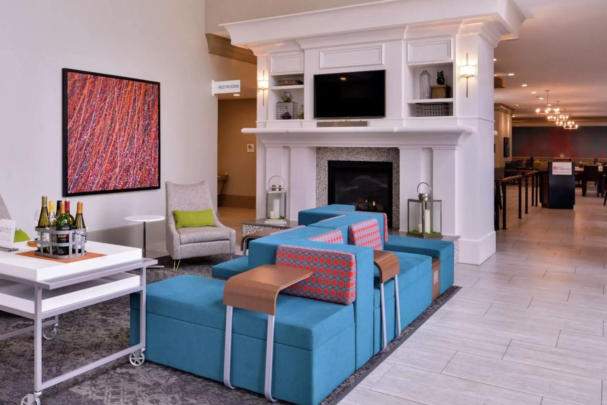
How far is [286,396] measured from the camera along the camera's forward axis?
2915 mm

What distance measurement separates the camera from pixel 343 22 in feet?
22.0

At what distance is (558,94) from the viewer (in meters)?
15.6

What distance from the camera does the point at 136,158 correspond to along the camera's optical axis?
283 inches

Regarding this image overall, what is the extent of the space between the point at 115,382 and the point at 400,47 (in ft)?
16.9

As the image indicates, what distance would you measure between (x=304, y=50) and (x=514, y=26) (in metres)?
2.71

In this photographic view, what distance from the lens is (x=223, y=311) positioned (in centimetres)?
312

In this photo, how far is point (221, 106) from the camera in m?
12.0

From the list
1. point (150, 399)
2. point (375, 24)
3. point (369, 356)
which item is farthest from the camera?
point (375, 24)

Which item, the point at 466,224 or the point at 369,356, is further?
the point at 466,224

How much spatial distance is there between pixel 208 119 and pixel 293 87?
172 centimetres

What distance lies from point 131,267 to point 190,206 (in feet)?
11.7

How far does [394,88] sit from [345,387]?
4480mm

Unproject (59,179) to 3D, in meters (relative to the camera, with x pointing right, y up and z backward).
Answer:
(-2.88, 0.27, -6.24)

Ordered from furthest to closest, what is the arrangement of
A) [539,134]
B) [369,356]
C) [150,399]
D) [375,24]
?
[539,134]
[375,24]
[369,356]
[150,399]

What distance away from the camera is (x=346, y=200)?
7.61m

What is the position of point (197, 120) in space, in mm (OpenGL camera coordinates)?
(-1643, 1279, -8243)

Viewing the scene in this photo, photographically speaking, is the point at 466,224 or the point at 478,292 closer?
the point at 478,292

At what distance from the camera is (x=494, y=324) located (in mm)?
4305

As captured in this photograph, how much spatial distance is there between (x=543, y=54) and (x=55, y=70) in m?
7.88

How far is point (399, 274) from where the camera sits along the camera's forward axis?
413 centimetres

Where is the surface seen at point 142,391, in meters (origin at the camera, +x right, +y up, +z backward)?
(-0.92, -1.08, -3.06)
